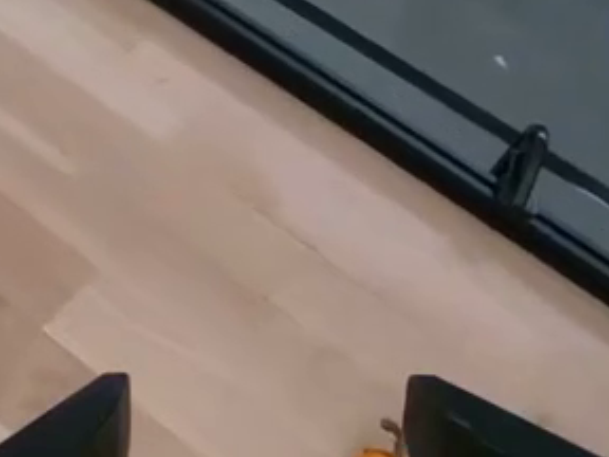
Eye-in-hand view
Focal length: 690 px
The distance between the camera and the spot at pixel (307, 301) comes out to 38.1 centimeters.
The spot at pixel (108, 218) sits 37.3 centimeters from the camera.
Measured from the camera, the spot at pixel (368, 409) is 35.4 centimeters away.
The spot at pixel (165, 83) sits 44.9 centimeters from the camera.
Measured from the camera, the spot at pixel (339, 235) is 41.6 centimeters away.
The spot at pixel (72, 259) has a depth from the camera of 35.2 centimeters.
